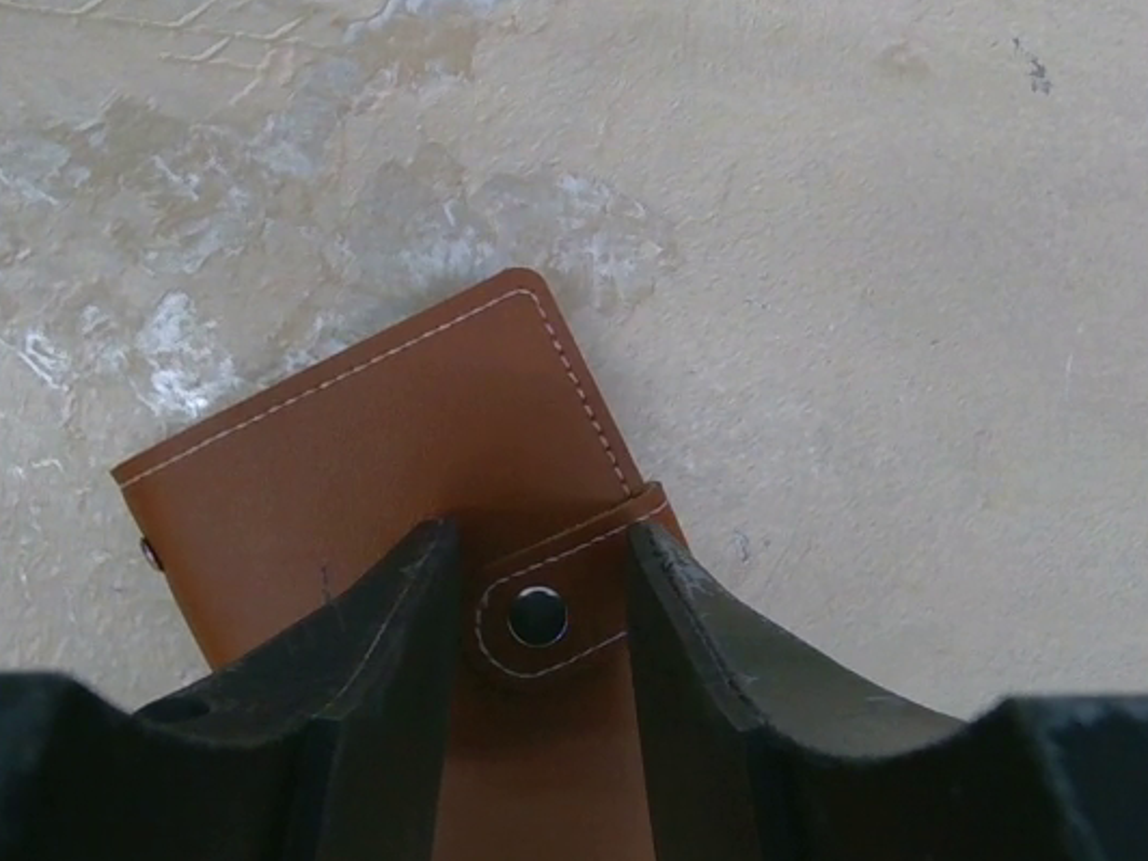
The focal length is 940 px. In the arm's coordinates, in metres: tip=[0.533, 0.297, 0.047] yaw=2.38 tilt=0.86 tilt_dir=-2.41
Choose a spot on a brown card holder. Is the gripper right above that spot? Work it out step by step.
Brown card holder: at (452, 421)
Going straight down, the gripper lands at: (542, 551)
Gap right in the picture ~ -0.014 m
Gap up in the picture ~ 0.021 m
Picture right, in the arm's axes = (cos(yaw), sin(yaw)) = (cos(2.38), sin(2.38)) = (-0.724, 0.690)
Picture up, in the arm's axes = (-sin(yaw), cos(yaw)) = (-0.690, -0.724)
Move = gap right * picture right + gap up * picture up = -0.014 * (-0.724, 0.690) + 0.021 * (-0.690, -0.724) = (-0.004, -0.025) m
Goal = tip + move = (0.533, 0.297) + (-0.004, -0.025) = (0.529, 0.272) m
Length of the move = sqrt((-0.004)**2 + (-0.025)**2) = 0.025 m
Lined up (within 0.02 m)? 0.025 >= 0.02, so no
